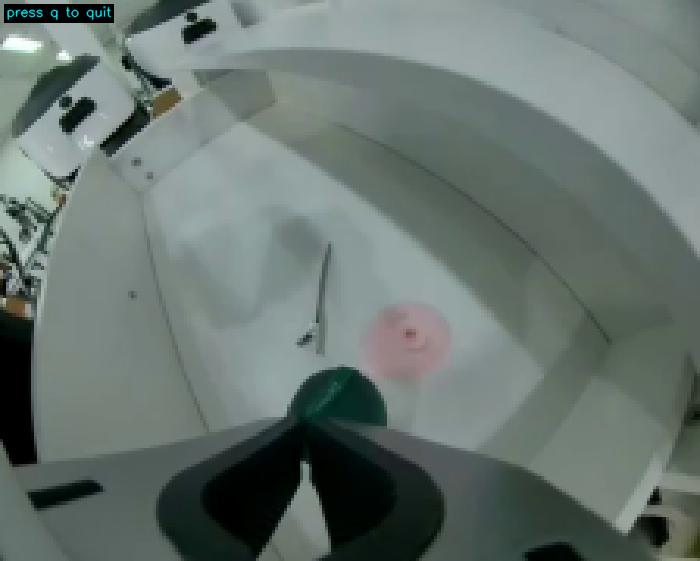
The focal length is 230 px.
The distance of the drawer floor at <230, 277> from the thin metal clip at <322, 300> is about 8.7cm.
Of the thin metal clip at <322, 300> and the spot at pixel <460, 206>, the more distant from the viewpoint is the spot at pixel <460, 206>.
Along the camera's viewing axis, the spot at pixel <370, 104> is 20.8cm out.
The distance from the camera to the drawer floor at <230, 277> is 17.9cm.
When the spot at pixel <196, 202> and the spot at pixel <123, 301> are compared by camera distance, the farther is the spot at pixel <196, 202>.
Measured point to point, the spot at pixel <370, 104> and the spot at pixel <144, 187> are 35.8cm apart.
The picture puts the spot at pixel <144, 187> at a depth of 26.7cm.
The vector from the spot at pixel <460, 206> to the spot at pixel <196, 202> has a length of 28.8cm.
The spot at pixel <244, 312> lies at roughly 16.4cm from the camera.
